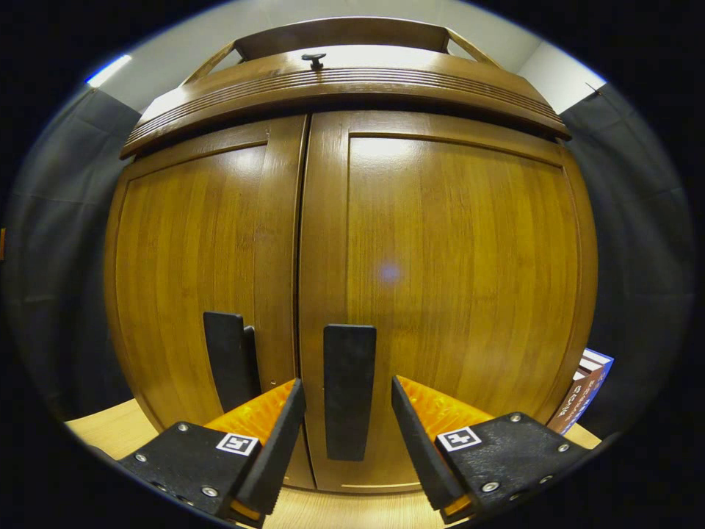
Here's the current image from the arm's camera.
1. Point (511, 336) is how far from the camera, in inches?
6.4
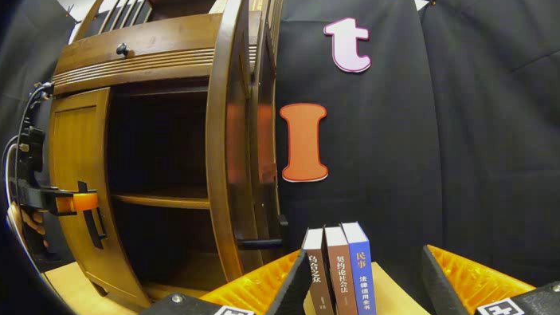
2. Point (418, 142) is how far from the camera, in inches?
36.1
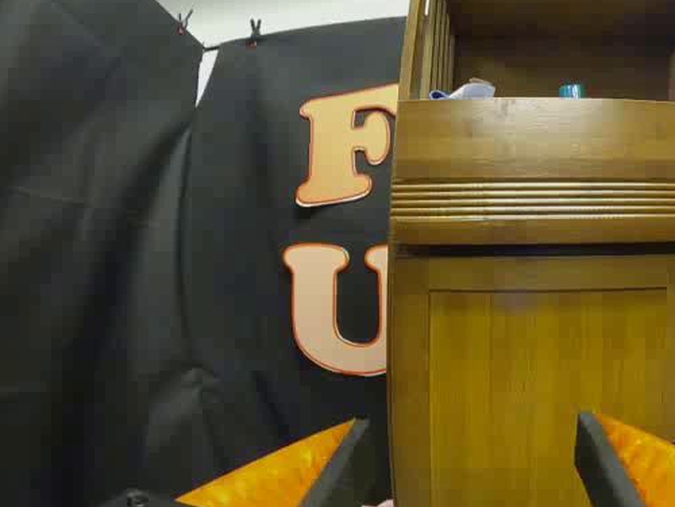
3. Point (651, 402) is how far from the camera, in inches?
11.2
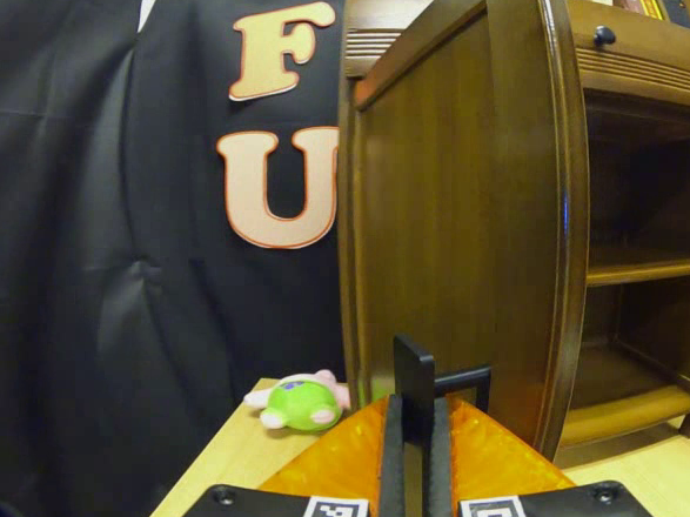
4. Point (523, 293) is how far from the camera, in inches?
4.9
